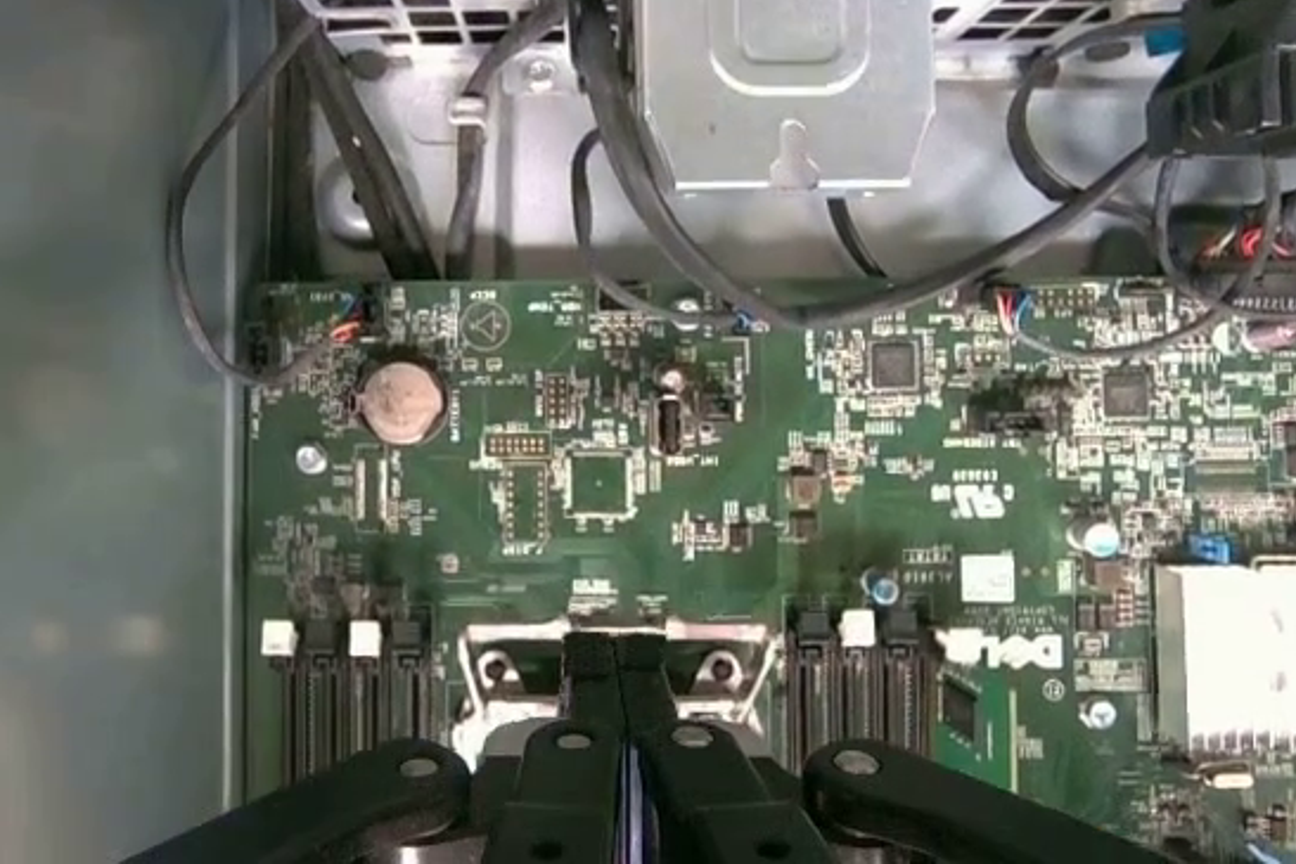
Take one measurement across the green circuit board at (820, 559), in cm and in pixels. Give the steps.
Real size ≈ 22.7 cm
Opposite edges: (247, 521), (1152, 581)
Size in pixels = √((1152 - 247)² + (581 - 521)²) = 907 px
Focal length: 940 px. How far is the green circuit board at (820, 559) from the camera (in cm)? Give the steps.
Distance = focal length · real size / size in pixels = 940 · 22.7 / 907 = 23.5 cm
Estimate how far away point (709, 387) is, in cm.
23.4
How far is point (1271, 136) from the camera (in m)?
0.17
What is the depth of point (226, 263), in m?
0.23
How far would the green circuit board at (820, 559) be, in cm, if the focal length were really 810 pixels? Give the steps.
Distance = focal length · real size / size in pixels = 810 · 22.7 / 907 = 20.3 cm
